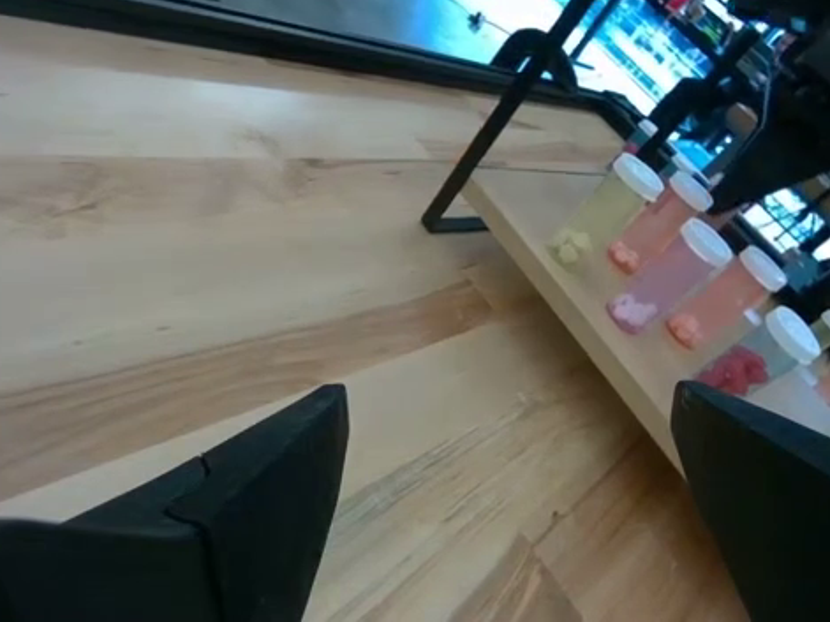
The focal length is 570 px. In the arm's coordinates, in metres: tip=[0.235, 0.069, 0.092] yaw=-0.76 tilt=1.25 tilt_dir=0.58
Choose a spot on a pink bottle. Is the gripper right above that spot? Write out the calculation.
Pink bottle: at (696, 252)
Where the gripper would land: (295, 593)
Gap right in the picture ≈ 0.123 m
Gap up in the picture ≈ 0.143 m
Picture right, in the arm's axes = (cos(yaw), sin(yaw)) = (cos(-0.76), sin(-0.76)) = (0.725, -0.689)
Picture up, in the arm's axes = (-sin(yaw), cos(yaw)) = (0.689, 0.725)
Move = gap right × picture right + gap up × picture up = 0.123 × (0.725, -0.689) + 0.143 × (0.689, 0.725) = (0.188, 0.019) m
Target = tip + move = (0.235, 0.069) + (0.188, 0.019) = (0.423, 0.088) m
Length of the move = √(0.188² + 0.019²) = 0.189 m
Lined up (within 0.02 m)? 0.189 ≥ 0.02, so no
